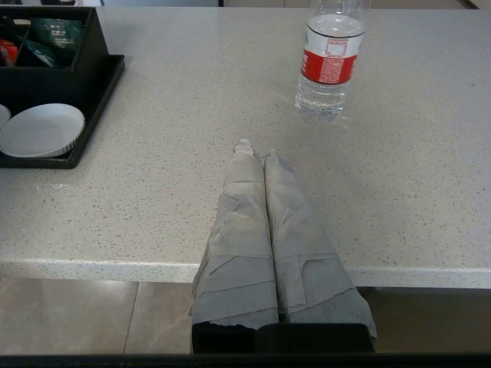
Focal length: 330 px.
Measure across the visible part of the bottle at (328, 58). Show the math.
True size ≈ 6.2 cm
Opposite edges: (303, 55), (354, 63)
Apparent size = √((354 - 303)² + (63 - 55)²) = 52 px
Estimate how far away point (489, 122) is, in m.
0.444
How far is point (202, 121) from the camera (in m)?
0.444
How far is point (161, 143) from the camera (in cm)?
41.7
